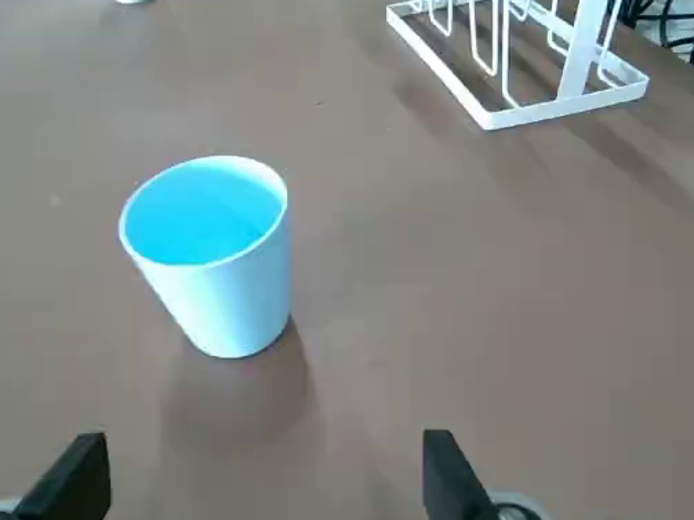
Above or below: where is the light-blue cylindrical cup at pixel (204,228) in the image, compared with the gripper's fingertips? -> above
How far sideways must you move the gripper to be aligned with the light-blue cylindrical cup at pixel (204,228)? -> 0.042 m to the left
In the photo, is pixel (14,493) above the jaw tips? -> no
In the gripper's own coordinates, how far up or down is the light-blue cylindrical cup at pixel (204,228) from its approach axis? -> 0.050 m up
